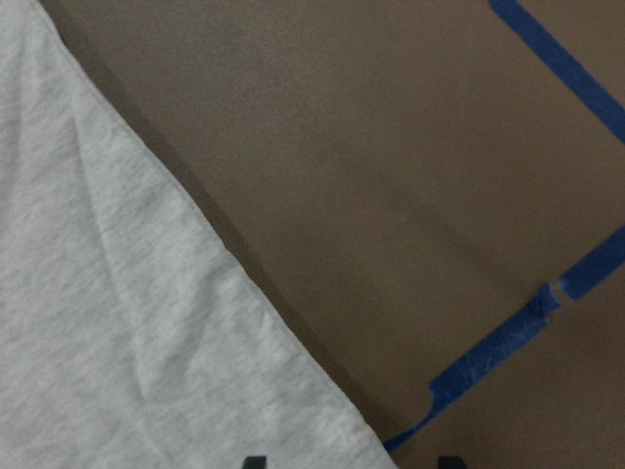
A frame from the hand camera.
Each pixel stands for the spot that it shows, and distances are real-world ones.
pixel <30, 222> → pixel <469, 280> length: 17.4cm
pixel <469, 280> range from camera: 16.6cm
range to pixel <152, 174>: 18.2cm
